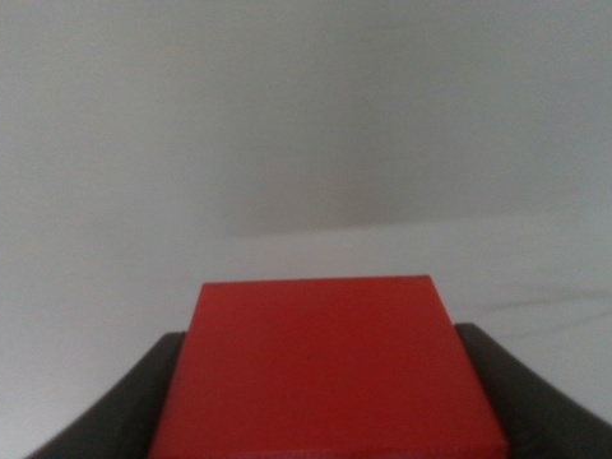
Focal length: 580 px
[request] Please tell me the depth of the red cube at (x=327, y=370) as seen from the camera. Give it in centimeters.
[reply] Roughly 9.7 centimeters
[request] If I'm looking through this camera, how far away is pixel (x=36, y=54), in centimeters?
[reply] Roughly 15.6 centimeters
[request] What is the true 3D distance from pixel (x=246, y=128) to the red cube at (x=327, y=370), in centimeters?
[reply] Roughly 8.7 centimeters
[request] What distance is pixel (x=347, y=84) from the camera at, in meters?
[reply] Roughly 0.159 meters
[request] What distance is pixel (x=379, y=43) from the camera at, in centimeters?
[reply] Roughly 15.7 centimeters
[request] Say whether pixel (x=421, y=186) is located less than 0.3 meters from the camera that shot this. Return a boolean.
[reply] True
